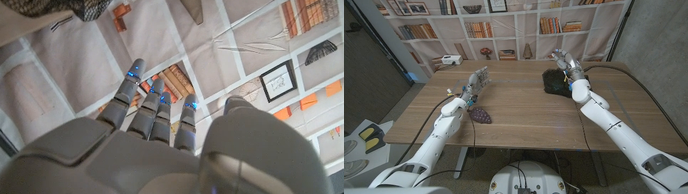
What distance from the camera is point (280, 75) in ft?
1.743

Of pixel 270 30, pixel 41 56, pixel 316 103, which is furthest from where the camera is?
pixel 316 103

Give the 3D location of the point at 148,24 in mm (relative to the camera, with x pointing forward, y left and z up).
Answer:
(454, 67, 188)

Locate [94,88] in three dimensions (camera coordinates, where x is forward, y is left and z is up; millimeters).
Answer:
(464, 230, 24)

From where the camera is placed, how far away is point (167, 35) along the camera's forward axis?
0.466m

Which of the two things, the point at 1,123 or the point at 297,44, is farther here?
the point at 297,44

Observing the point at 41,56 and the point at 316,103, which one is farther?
the point at 316,103

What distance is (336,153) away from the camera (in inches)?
24.25

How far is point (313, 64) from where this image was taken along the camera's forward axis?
53.9 centimetres

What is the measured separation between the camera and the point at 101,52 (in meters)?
0.449

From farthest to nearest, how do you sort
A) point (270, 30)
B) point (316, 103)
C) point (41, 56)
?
1. point (316, 103)
2. point (270, 30)
3. point (41, 56)

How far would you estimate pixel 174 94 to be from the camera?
1.640 ft

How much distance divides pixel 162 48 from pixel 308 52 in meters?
0.472

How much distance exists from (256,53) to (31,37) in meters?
0.642

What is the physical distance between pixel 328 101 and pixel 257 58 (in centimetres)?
31.2

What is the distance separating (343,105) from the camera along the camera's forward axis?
57.9cm

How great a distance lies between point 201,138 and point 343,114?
20.75 inches

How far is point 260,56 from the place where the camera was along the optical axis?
513 mm

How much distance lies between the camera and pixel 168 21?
0.460 meters

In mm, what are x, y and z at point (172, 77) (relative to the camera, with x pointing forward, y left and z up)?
(490, 1, 53)

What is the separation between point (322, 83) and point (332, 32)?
15.1 centimetres

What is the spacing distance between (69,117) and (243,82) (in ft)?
1.815
